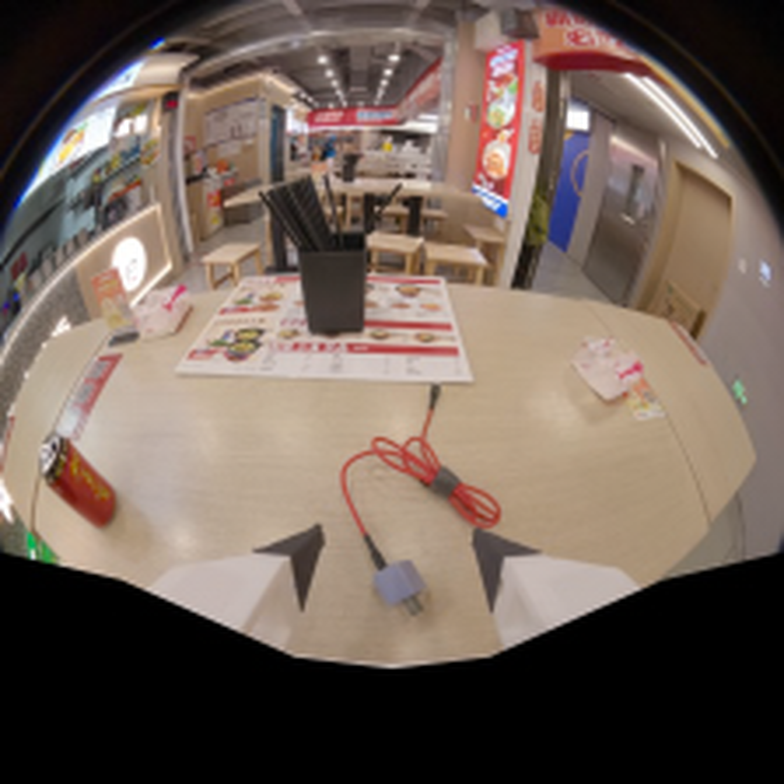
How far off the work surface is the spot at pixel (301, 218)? Its height is 161 mm.
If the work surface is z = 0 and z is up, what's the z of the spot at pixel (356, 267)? Its height is 103 mm.
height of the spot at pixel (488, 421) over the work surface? It's 0 mm up.
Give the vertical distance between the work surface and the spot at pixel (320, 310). Its height is 40 mm.
